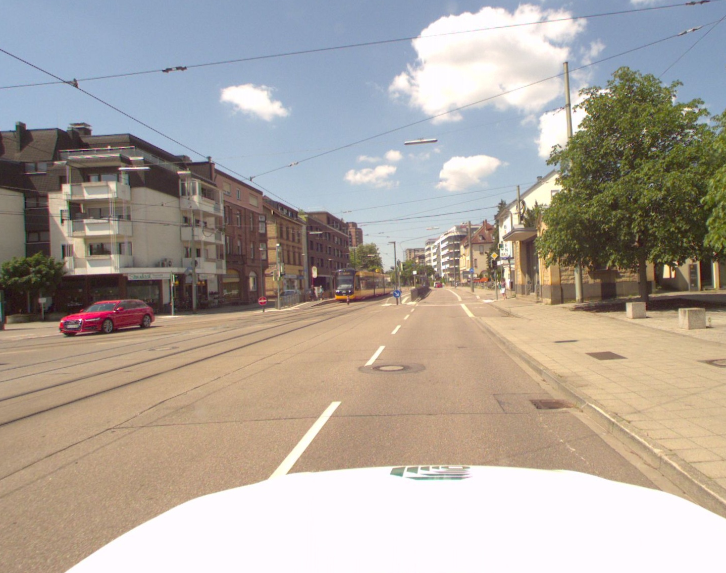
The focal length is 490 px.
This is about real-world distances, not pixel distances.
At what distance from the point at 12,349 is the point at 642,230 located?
22.4 m

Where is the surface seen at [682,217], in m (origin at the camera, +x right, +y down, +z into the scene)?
(10.81, -2.30, 15.20)

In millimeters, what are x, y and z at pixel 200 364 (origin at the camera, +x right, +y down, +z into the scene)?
(-3482, 1698, 11399)

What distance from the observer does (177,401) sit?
24.4 feet

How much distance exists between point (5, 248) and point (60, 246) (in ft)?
11.4

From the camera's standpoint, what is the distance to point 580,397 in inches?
226

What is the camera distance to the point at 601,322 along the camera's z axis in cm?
1450

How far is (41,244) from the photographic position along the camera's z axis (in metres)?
42.6

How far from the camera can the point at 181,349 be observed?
14835mm

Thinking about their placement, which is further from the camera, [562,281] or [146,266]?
[146,266]

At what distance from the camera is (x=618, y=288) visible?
24281 mm

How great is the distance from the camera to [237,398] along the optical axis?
7.33 metres

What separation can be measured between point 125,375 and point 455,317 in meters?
13.9

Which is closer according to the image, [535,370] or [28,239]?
[535,370]

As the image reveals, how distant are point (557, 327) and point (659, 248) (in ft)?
16.9

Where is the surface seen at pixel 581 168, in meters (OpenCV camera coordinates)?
(8.81, -4.63, 18.52)

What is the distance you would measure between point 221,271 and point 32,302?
14.7 metres

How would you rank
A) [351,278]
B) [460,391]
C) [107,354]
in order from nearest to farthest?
[460,391] → [107,354] → [351,278]

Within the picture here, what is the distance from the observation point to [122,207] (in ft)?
135

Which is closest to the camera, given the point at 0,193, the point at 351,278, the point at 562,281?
the point at 562,281

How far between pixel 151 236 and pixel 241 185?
66.2 ft

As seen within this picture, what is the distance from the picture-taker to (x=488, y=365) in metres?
8.82

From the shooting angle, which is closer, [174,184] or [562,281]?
[562,281]
